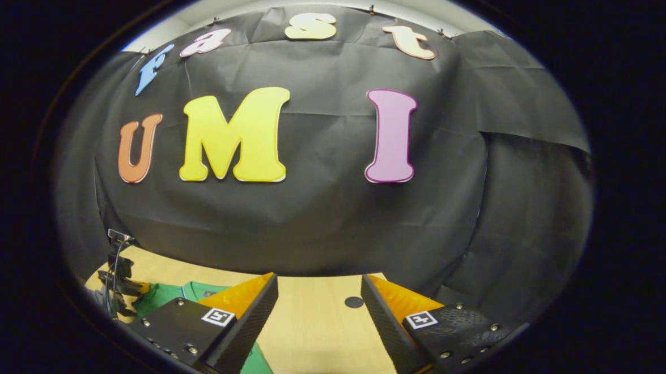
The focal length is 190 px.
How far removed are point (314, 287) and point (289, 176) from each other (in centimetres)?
37.7

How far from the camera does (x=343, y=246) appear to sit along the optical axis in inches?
20.48

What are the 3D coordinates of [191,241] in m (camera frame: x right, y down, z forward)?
(-0.465, 0.199, 0.437)

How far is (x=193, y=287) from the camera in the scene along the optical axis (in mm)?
332

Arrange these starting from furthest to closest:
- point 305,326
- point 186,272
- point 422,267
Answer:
point 422,267 > point 186,272 > point 305,326

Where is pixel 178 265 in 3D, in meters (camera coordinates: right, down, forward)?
(-0.550, 0.313, 0.411)

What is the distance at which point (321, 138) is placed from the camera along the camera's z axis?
1.543ft

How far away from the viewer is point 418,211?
527 mm

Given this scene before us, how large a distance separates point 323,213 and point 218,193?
1.015 feet

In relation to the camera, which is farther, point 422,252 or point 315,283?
point 422,252

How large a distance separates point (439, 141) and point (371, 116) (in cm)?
24.9

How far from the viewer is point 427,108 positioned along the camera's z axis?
19.36 inches

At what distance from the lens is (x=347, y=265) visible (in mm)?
538

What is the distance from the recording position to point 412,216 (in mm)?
527

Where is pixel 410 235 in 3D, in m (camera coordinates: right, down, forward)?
(0.255, 0.176, 0.536)

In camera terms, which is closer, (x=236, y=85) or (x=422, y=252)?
(x=236, y=85)

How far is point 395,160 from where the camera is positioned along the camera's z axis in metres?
0.484

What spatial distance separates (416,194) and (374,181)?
0.506 feet

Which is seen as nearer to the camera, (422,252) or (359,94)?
(359,94)

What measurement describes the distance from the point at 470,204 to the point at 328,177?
0.550m

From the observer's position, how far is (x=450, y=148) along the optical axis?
0.519 meters

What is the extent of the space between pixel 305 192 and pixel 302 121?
0.713 ft

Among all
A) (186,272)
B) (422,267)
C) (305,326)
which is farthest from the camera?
(422,267)
